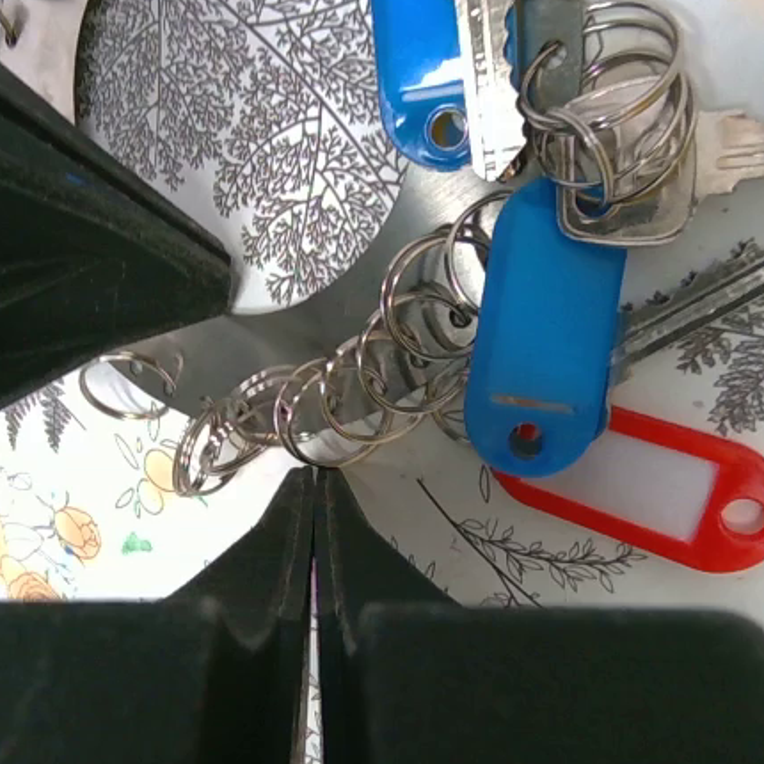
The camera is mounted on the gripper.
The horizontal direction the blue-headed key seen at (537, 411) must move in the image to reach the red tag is right.
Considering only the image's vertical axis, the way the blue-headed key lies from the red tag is up.
